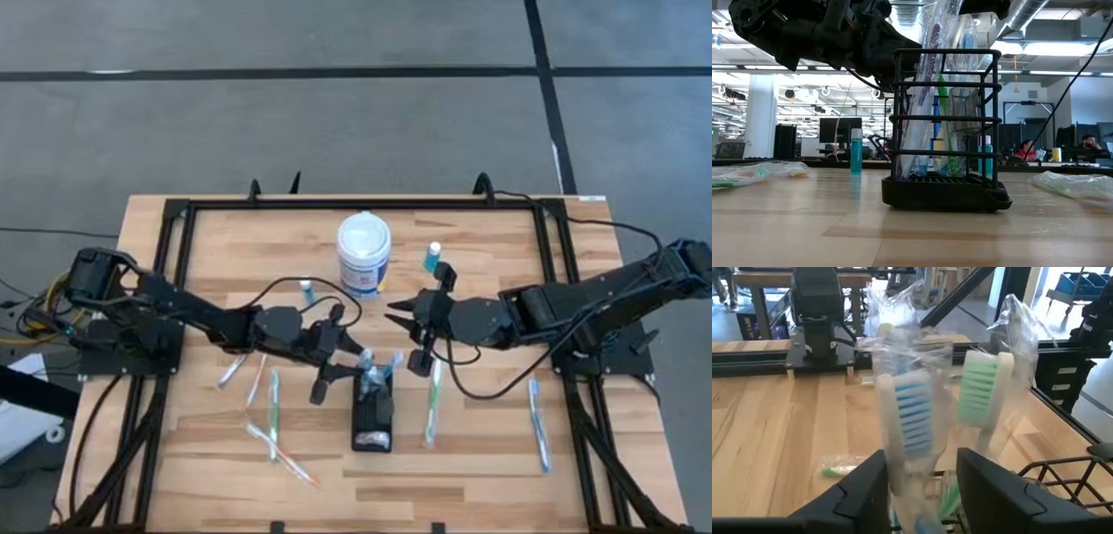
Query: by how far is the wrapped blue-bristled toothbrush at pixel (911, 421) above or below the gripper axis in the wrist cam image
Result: up by 1.5 cm
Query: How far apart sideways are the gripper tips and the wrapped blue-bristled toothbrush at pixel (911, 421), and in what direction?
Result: left by 0.6 cm
